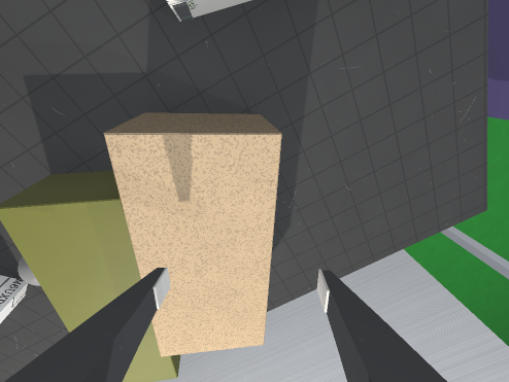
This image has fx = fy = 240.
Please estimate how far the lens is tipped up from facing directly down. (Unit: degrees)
About 27 degrees.
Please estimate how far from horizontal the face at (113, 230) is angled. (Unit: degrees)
About 0 degrees.
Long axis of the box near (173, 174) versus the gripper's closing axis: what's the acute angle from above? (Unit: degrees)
About 88 degrees.
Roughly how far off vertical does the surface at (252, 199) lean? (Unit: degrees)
About 90 degrees.
